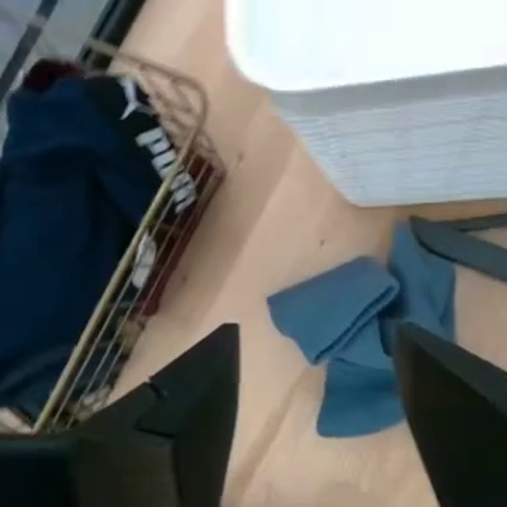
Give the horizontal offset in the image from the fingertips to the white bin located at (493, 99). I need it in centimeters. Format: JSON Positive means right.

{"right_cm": 6.7}

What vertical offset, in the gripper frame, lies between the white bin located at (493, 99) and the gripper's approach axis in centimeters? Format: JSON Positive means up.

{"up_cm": 5.4}

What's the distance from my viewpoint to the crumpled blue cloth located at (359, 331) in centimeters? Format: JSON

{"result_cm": 29.6}

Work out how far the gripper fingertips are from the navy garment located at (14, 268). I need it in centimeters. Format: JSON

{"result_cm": 24.6}

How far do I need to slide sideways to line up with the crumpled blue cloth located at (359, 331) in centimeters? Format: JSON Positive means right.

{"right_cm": 4.7}

